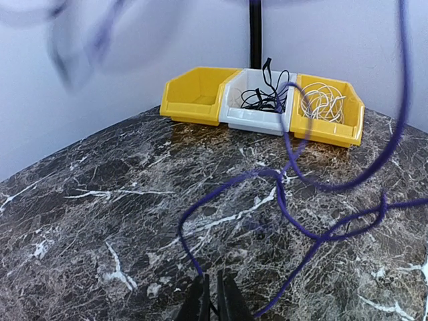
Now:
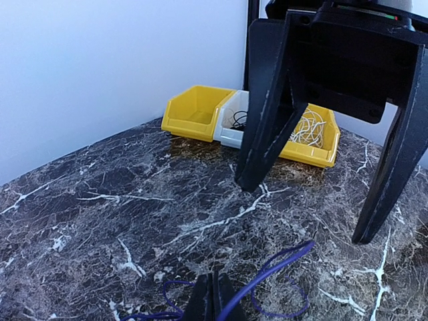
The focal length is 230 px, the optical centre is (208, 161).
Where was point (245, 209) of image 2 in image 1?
[261, 200]
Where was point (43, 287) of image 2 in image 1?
[21, 301]
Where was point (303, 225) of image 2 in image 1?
[333, 216]
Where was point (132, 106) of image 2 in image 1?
[128, 95]
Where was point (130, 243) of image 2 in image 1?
[120, 248]
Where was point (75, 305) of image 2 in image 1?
out of view
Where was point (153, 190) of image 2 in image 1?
[149, 183]
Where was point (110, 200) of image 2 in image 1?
[99, 196]
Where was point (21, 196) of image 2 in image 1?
[8, 198]
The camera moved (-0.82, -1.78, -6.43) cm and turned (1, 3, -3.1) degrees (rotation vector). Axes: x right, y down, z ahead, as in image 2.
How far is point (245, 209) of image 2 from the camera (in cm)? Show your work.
Same point in image 1: (261, 200)
Lens distortion: small
Corrected for the turn = (261, 200) rotated by (-1, -3, 3.1) degrees = (246, 206)
Shift in y = 206 - 209 = -3 px, too small to triangulate
Estimated depth ~ 33.7 cm
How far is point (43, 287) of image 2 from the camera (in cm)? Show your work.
Same point in image 1: (21, 301)
Lens distortion: too large to triangulate
Estimated depth ~ 20.7 cm
